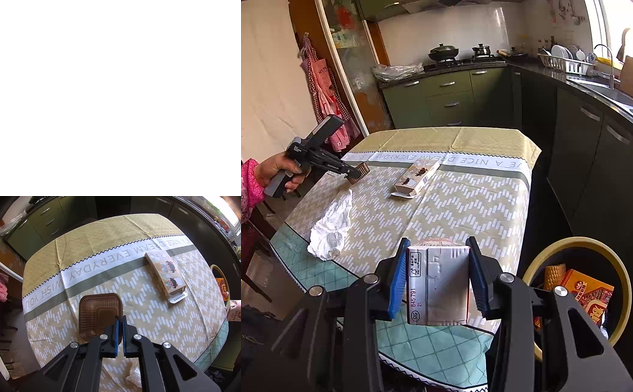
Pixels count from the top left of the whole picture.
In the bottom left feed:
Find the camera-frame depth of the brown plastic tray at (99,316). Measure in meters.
0.130 meters
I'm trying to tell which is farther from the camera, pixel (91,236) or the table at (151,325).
Pixel (91,236)
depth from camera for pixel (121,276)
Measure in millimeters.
182 millimeters
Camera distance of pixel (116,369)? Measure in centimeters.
13.3 centimeters
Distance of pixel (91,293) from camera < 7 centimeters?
No
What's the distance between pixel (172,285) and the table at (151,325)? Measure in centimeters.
8.7 centimeters
